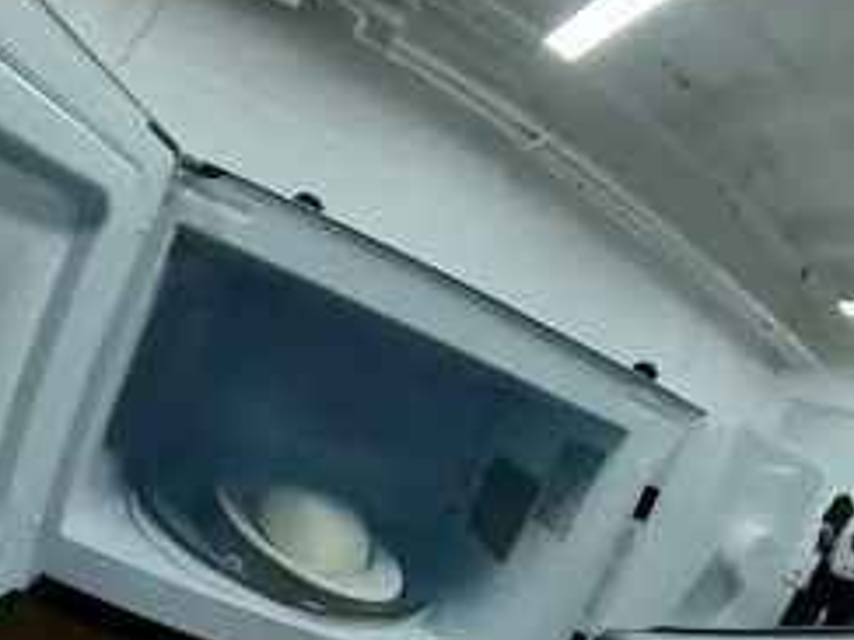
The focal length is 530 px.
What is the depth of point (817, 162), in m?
3.299
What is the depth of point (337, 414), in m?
0.546
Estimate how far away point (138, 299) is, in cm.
24.5
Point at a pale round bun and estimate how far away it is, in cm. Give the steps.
Pixel: (302, 522)
Edge pixels: (257, 509), (368, 553)
Span in pixels = √((368 − 257)² + (553 − 509)²) = 119 px
Real span ≈ 8.0 cm
Distance = focal length × real span / span in pixels = 530 × 8.0 / 119 = 35.6 cm
